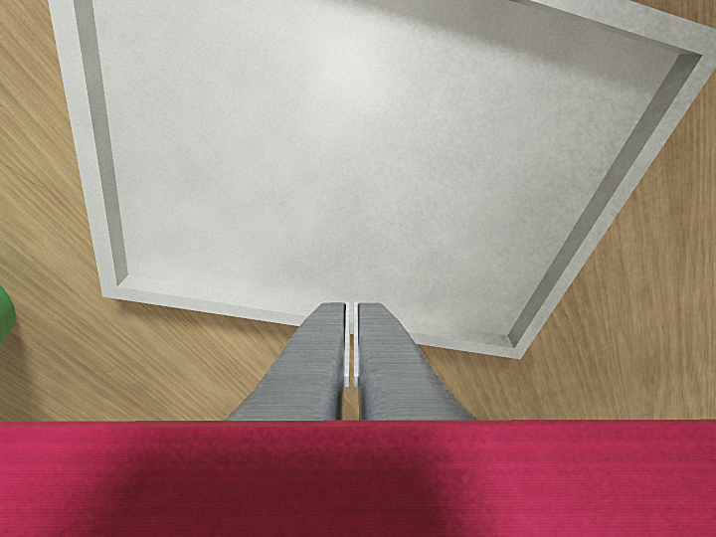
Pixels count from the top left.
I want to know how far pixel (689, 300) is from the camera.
7.5 in
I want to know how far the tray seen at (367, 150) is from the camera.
5.5 in
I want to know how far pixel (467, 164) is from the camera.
5.7 in
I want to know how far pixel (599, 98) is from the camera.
5.2 in
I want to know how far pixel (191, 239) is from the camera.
6.2 in
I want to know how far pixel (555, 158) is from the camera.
5.7 in
